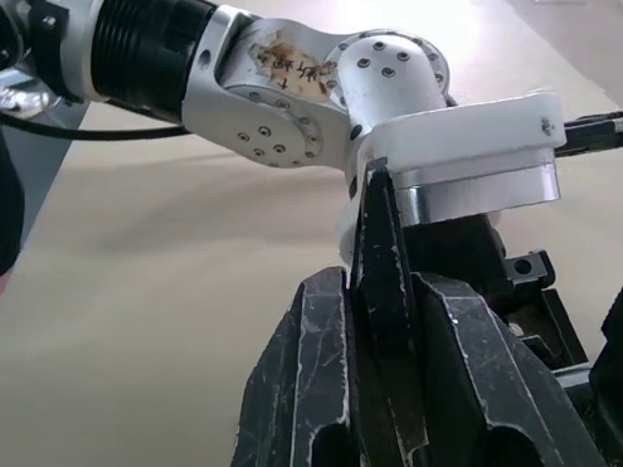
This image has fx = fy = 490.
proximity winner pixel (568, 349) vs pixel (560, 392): pixel (560, 392)
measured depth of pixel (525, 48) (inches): 16.8
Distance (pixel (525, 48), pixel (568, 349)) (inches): 14.5
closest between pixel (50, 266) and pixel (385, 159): pixel (385, 159)
